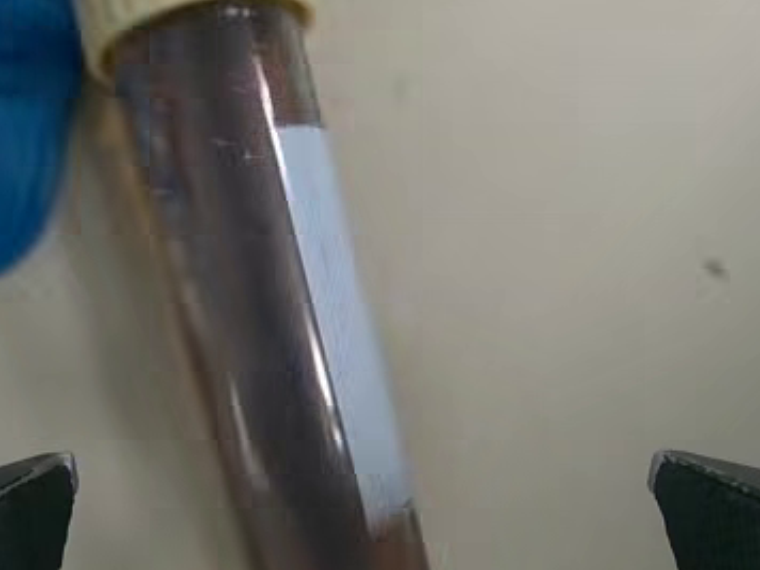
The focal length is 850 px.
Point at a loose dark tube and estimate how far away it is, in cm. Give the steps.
Position in the image: (274, 385)
Endpoints: (194, 367), (371, 324)
Span in pixels = sqrt((371 - 194)^2 + (367 - 324)^2) = 182 px
Real span: about 2.8 cm
Distance from the camera = focal length * real span / span in pixels = 850 * 2.8 / 182 = 13.1 cm
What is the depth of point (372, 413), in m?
0.129
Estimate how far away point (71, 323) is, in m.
0.147
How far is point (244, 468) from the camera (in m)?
0.131
